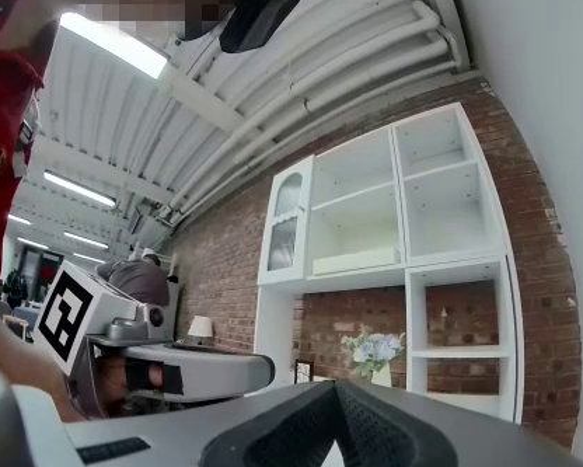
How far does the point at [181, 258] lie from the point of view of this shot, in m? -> 3.219 m.
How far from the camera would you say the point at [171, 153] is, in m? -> 2.644 m.
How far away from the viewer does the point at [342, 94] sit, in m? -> 1.384 m.
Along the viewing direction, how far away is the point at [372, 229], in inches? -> 39.5 in.
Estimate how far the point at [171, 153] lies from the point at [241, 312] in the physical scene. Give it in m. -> 2.236 m.
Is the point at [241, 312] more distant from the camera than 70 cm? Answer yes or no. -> Yes.
